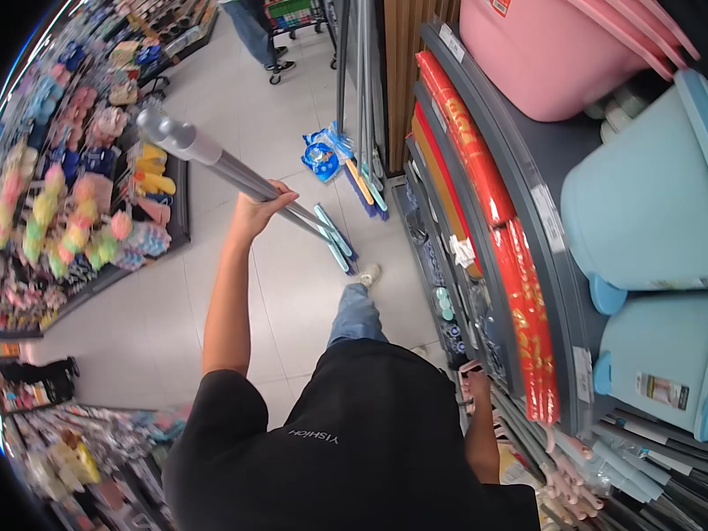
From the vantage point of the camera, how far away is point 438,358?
1270 millimetres

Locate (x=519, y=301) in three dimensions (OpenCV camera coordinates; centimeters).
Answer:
(33.1, 7.3, 46.9)

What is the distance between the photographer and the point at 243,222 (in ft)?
1.353

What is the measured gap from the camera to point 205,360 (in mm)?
386

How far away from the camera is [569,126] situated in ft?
1.104

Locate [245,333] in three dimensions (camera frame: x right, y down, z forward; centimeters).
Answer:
(-19.0, 11.7, 43.5)

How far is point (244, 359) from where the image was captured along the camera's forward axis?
42.1 centimetres

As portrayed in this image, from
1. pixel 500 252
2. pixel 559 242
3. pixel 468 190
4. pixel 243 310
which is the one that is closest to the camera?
pixel 559 242

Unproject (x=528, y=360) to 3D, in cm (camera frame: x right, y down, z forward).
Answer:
(36.4, 20.2, 45.9)

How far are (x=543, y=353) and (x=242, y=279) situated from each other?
58.1 cm

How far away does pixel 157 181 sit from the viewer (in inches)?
61.22

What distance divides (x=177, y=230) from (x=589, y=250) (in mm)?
2067

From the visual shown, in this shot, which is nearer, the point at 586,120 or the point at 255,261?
the point at 586,120

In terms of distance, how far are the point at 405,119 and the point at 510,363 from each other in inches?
37.29

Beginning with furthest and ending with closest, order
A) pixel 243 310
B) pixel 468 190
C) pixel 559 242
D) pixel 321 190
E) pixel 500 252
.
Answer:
1. pixel 321 190
2. pixel 468 190
3. pixel 500 252
4. pixel 243 310
5. pixel 559 242

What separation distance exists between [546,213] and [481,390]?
51.1 cm

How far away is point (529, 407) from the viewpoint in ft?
1.537

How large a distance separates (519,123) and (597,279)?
0.941ft

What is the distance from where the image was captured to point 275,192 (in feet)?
1.403

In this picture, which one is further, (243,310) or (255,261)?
(255,261)

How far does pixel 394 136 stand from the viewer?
1092mm

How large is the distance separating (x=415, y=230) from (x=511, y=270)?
83.5cm

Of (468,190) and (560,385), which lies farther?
(468,190)
